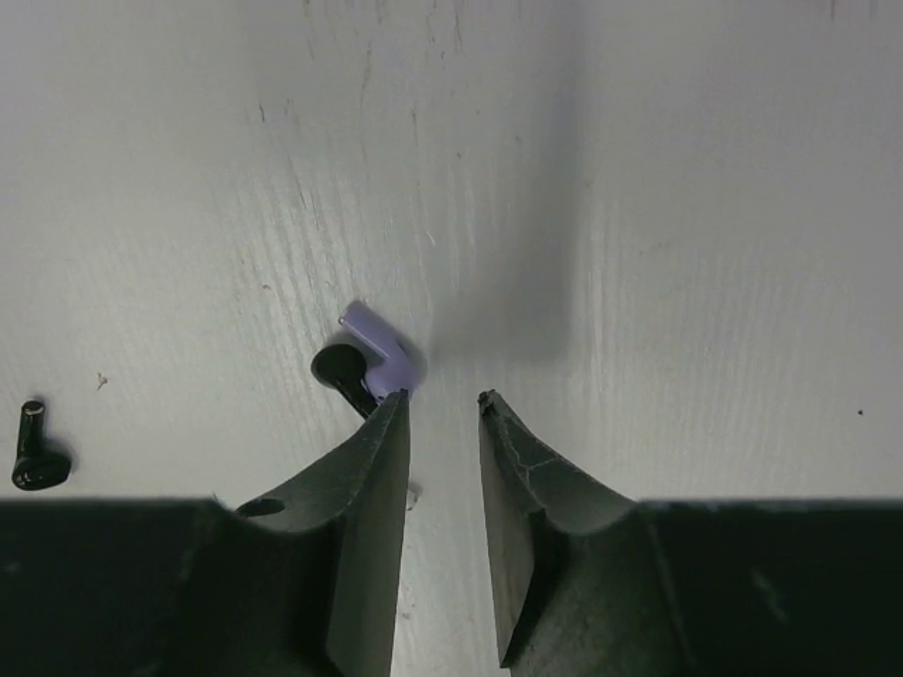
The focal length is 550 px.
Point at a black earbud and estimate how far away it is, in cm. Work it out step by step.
Location: (340, 366)
Edges: (339, 390), (364, 358)
Apparent span = √((364 − 339)² + (390 − 358)²) = 41 px
Physical span ≈ 1.3 cm
Distance from the camera = focal length × physical span / apparent span = 550 × 1.3 / 41 = 17.4 cm
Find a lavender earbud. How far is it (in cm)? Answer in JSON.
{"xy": [392, 374], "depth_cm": 16.6}
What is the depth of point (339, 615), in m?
0.061
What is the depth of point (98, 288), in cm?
16.8
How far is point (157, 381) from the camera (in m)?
0.180
